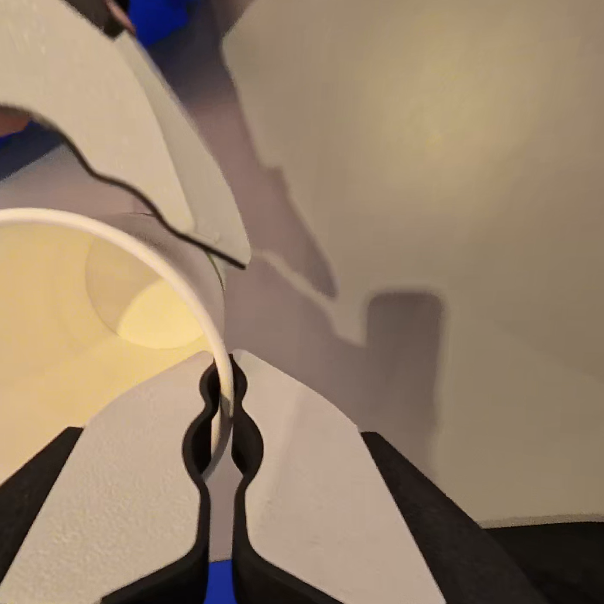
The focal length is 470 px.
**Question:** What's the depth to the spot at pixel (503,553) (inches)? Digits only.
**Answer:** 2.8

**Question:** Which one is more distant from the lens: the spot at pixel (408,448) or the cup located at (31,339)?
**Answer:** spot at pixel (408,448)

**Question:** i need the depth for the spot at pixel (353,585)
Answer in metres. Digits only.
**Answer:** 0.062

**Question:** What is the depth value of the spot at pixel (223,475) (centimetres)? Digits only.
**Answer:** 39.8

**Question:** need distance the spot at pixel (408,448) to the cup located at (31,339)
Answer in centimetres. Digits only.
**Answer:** 29.4

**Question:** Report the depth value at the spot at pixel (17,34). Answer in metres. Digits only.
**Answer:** 0.100

